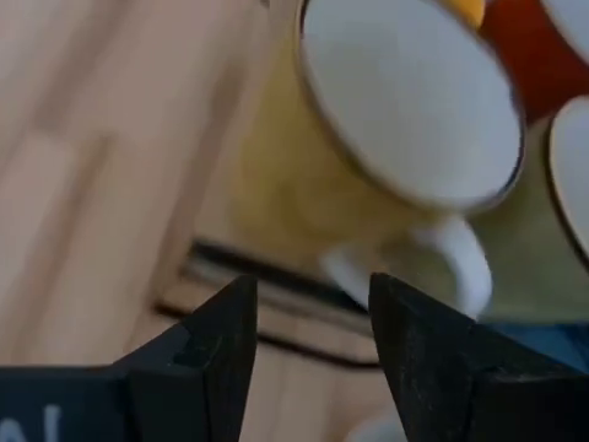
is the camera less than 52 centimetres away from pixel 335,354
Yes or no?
Yes.
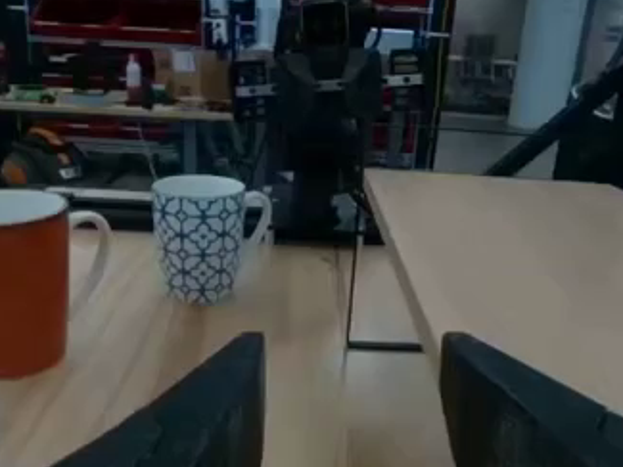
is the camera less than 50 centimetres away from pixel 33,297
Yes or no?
Yes.
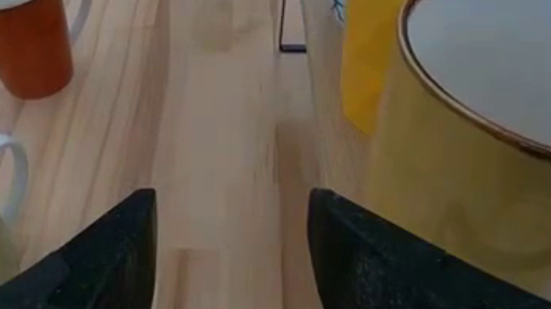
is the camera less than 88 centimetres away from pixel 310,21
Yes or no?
Yes.
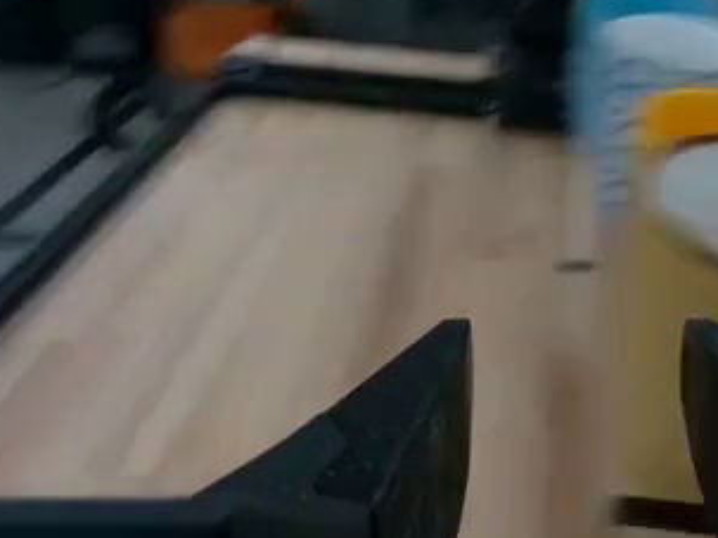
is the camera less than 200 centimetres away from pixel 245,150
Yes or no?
Yes.
